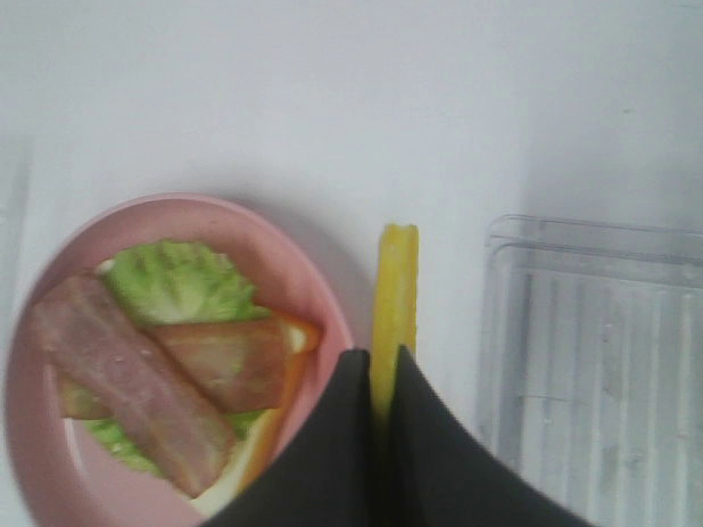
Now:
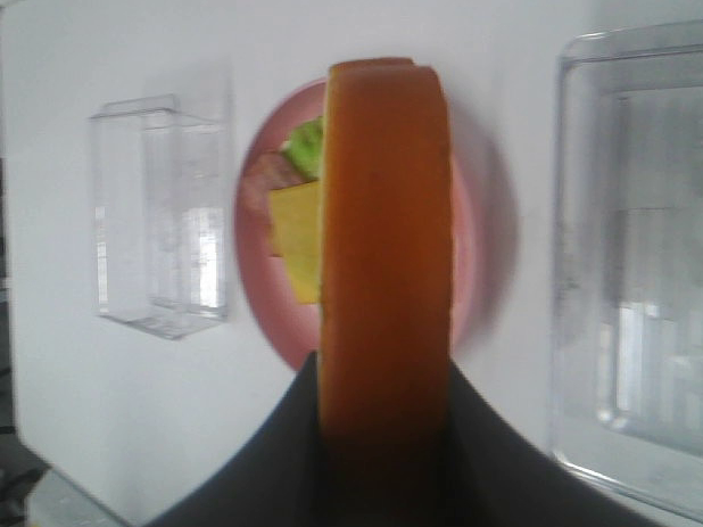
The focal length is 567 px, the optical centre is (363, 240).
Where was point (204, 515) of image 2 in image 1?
on the gripper
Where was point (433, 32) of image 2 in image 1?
[316, 163]
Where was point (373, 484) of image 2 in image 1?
moved
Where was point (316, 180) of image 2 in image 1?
[149, 320]
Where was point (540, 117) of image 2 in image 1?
[436, 280]
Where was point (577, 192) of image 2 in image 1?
[473, 370]
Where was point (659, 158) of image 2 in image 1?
[560, 345]
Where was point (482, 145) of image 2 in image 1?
[367, 300]
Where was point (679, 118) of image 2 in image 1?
[581, 306]
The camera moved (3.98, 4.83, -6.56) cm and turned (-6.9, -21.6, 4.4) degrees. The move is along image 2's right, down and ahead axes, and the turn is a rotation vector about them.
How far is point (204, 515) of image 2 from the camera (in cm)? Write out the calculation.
Match in image 1: it moves with the camera, so can't triangulate
Depth by eye ≈ 6.5 cm
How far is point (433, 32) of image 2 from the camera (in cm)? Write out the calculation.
Match in image 1: (316, 163)
Lens distortion: small
Without the rotation = (316, 163) rotated by (6.9, 21.6, -4.4) degrees = (527, 82)
Disparity in x = 527 − 433 = 94 px
Pixels from centre = 527 − 363 = 164 px
Depth = (focal length × move right − pixels from centre × move ahead) / disparity = (567 × 3.98 − 164 × (-6.56)) / 94 = (2256.66 − (-1075.84)) / 94 = 3332.5 / 94 = 35.5 cm
